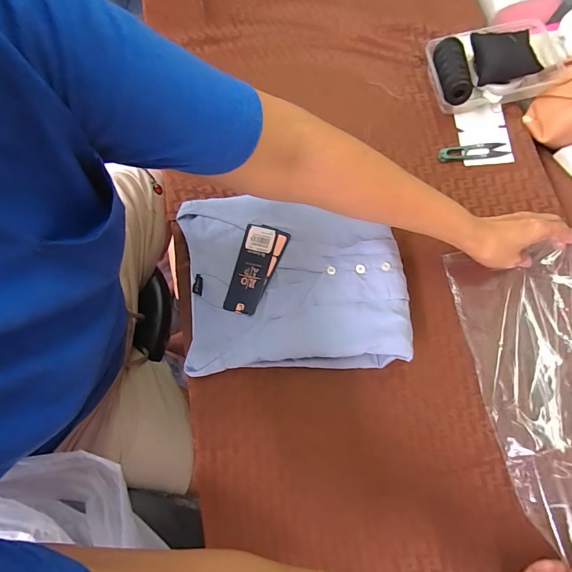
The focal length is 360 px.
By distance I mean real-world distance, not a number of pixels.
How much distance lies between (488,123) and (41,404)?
0.66 m

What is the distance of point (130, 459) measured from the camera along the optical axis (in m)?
0.48

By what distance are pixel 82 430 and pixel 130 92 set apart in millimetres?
446

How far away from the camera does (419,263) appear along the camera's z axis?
0.49 m

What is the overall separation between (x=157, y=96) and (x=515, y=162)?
508 mm

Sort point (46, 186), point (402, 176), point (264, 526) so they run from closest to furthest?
point (46, 186) → point (402, 176) → point (264, 526)

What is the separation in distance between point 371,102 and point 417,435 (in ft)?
1.60

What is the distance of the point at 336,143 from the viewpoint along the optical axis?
1.044 feet

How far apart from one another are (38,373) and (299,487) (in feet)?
1.00

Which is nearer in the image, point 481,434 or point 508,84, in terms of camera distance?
point 481,434

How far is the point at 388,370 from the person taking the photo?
44.8 centimetres

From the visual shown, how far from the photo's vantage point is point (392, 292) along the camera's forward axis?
43.0 centimetres

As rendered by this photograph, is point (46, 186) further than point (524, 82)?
No

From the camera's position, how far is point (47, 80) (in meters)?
0.20

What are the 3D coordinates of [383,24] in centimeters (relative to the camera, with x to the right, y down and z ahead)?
(15.4, -41.0, 56.2)

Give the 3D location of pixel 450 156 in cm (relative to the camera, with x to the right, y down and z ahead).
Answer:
(24.1, -19.0, 52.3)

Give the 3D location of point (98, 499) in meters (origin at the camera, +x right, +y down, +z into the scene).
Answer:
(-0.220, 0.251, 0.416)

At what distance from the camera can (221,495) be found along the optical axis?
41.6cm

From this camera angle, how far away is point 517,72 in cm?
52.2

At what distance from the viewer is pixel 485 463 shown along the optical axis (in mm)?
424

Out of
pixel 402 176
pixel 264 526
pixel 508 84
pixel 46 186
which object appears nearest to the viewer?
pixel 46 186

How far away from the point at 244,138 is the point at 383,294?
24.9 cm

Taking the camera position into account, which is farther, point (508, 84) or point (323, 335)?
point (508, 84)
